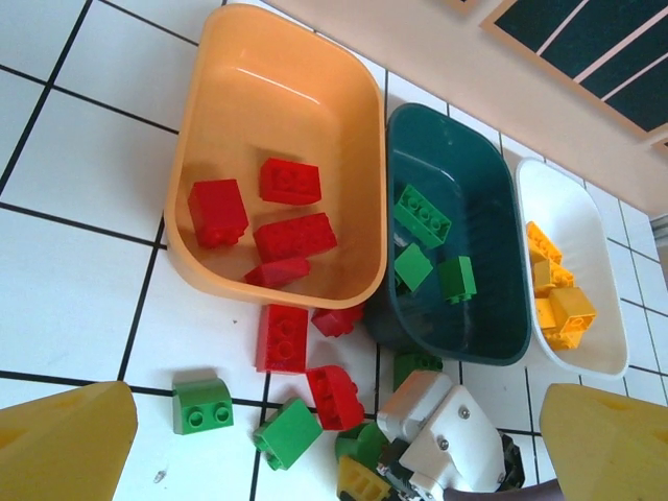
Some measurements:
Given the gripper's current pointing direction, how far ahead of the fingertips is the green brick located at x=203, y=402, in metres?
0.118
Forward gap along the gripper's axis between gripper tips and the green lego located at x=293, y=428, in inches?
5.4
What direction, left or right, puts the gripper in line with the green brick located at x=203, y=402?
left
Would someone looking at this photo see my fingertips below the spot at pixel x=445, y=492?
no
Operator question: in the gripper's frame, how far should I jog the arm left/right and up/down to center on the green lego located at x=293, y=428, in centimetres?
2.9 to the left, 16.8 down
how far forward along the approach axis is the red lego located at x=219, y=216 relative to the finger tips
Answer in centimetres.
20.8
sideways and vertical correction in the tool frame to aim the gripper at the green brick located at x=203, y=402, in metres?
0.082 to the left, 0.124 down
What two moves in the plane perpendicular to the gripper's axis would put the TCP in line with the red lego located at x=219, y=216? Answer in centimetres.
8.3 to the left, 3.6 down
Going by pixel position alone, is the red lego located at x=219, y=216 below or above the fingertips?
above
